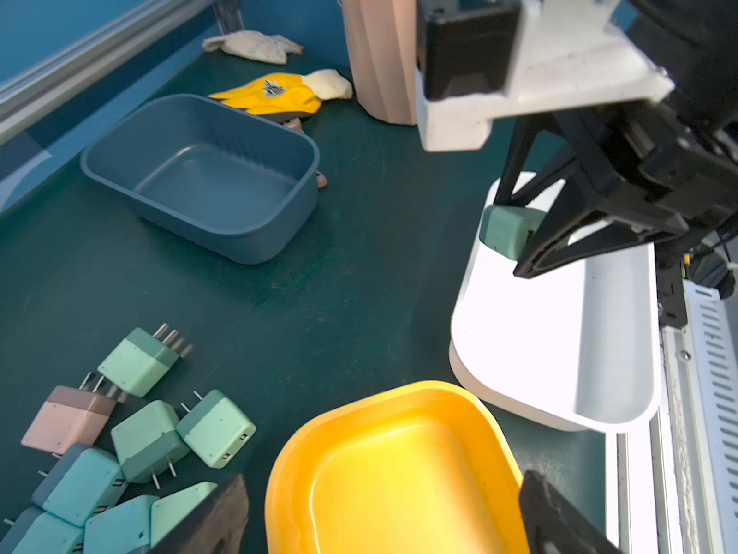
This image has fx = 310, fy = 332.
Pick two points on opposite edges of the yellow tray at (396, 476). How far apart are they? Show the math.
Physical size ≈ 15.7 cm
Opposite edges: (273, 467), (518, 467)
Size in pixels = 518 − 273 = 245 px
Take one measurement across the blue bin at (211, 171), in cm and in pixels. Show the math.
Physical size ≈ 23.8 cm
Opposite edges: (115, 126), (308, 215)
Size in pixels = √((308 − 115)² + (215 − 126)²) = 213 px
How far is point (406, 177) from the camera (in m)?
0.41
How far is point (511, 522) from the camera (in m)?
0.21
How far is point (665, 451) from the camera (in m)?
0.27
